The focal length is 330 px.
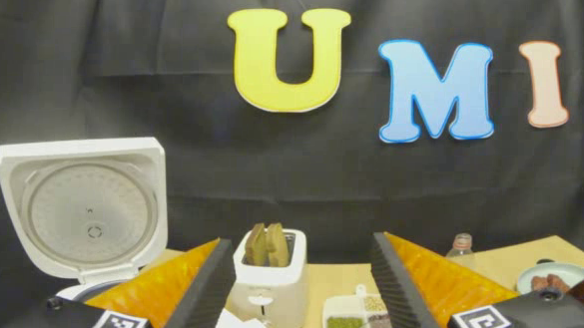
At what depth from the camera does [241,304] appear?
0.541 metres

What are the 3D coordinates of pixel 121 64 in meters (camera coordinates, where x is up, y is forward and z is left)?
(0.335, 0.862, 0.550)

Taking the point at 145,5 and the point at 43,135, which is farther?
the point at 145,5

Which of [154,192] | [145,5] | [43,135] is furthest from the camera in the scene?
[145,5]

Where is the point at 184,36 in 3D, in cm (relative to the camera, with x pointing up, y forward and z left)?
(42.5, 84.7, 33.1)

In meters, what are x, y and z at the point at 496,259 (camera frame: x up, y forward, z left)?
(-0.351, 0.755, -0.581)

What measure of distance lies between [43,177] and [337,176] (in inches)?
28.61

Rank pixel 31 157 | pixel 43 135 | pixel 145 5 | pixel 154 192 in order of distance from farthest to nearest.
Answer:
pixel 145 5, pixel 43 135, pixel 154 192, pixel 31 157

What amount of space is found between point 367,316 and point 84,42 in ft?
3.910

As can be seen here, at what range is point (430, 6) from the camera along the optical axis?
765 mm

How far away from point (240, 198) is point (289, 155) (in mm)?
210

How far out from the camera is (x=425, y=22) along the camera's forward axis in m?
0.778

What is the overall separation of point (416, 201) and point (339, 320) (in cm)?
46.4

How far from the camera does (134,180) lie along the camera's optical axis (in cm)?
44.6

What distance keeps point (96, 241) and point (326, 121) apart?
66.1cm

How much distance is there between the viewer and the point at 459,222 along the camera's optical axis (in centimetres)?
88.2

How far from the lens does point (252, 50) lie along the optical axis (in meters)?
0.841

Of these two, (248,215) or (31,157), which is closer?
(31,157)

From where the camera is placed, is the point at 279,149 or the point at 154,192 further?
the point at 279,149

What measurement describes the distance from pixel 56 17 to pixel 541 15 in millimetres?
1594

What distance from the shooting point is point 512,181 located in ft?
2.712

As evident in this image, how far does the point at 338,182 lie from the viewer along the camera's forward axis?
2.953 ft

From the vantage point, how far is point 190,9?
83.3cm
